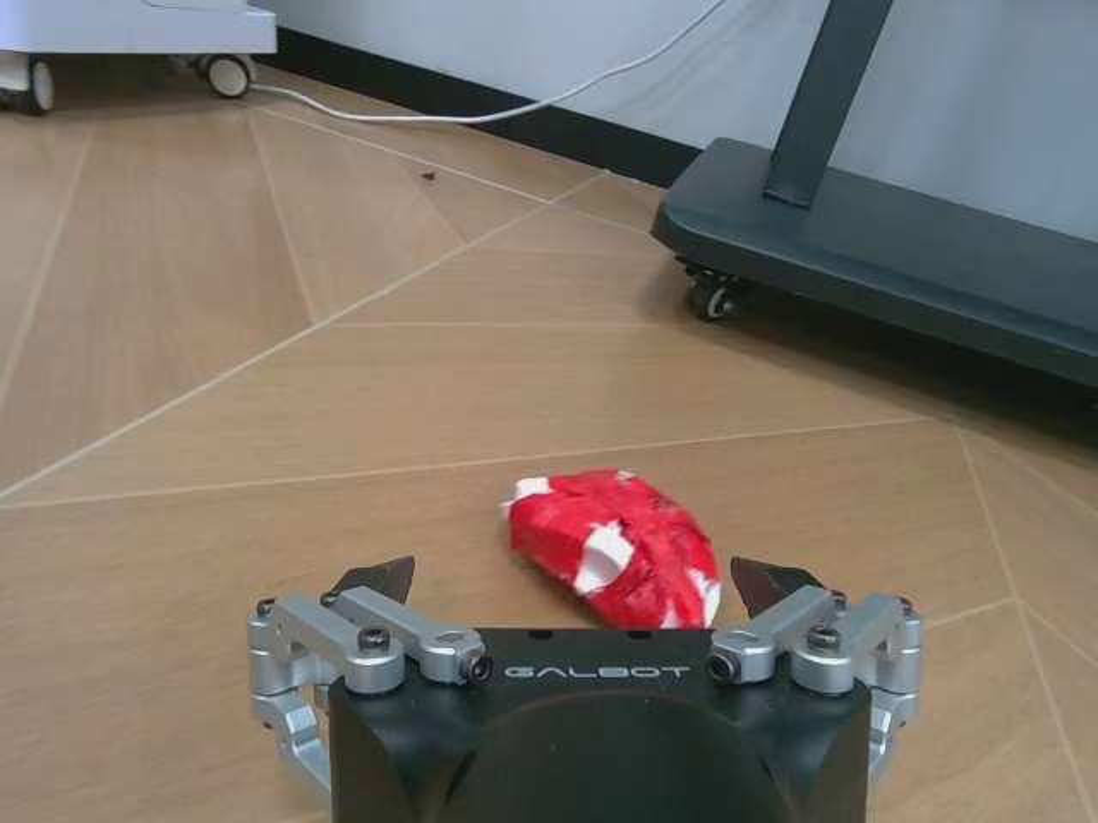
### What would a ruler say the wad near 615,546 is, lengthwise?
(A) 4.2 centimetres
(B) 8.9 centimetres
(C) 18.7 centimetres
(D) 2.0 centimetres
(B)

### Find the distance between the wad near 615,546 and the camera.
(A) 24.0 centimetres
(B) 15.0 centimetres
(A)

